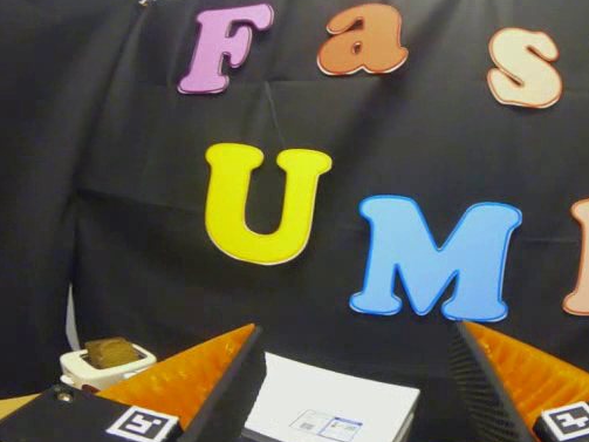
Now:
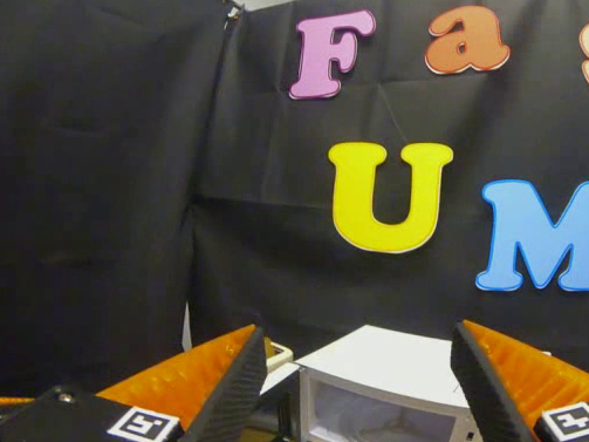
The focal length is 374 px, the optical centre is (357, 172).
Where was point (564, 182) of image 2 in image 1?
[454, 202]
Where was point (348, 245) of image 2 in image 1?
[219, 253]
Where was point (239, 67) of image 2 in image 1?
[137, 57]
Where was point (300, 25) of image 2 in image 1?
[200, 16]
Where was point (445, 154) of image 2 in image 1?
[323, 162]
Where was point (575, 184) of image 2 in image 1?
[466, 205]
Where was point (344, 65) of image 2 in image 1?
[235, 60]
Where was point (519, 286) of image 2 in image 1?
[397, 311]
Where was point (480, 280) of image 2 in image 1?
[355, 302]
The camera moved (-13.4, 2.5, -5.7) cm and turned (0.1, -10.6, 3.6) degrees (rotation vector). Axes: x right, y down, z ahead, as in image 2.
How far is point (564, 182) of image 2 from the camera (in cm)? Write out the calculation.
Same point in image 1: (454, 202)
Lens distortion: too large to triangulate
Estimated depth ≈ 74.0 cm
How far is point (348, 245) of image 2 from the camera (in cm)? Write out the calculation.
Same point in image 1: (219, 253)
Lens distortion: too large to triangulate
Estimated depth ≈ 92.0 cm
